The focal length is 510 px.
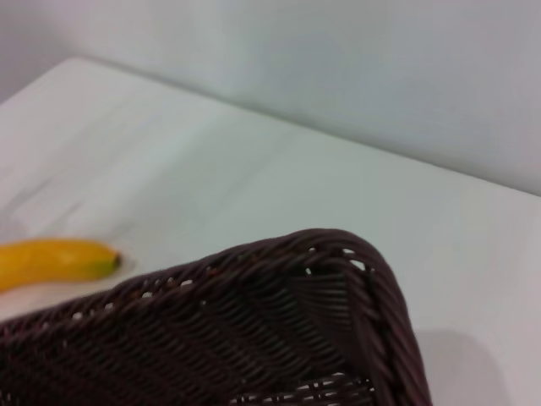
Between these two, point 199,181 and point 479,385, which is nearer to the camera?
point 479,385

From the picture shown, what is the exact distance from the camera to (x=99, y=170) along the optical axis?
24.16 inches

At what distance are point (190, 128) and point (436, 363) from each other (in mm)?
402

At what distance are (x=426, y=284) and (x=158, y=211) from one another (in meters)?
0.283

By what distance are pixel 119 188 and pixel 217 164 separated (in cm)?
11.6

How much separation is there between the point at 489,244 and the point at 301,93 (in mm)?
244

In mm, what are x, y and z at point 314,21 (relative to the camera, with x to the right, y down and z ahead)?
(34, -162, 455)

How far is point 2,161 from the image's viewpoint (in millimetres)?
683

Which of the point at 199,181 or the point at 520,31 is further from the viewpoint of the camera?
the point at 199,181

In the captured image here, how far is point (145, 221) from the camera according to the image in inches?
20.89

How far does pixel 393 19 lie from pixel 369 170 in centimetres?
14.4

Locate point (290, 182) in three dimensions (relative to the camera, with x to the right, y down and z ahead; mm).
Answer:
(14, -22, 515)

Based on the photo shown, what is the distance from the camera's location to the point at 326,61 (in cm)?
48.3

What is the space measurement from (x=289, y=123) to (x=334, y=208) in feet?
0.489

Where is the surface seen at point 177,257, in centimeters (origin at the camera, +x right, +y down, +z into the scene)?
(-9.3, 5.0, 48.4)

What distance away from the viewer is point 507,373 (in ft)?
1.110

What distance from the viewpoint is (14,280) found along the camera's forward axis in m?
0.488

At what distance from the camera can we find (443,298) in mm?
386

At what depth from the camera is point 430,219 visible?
1.443 ft

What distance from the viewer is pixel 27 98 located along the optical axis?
788 mm

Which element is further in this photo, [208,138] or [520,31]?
[208,138]
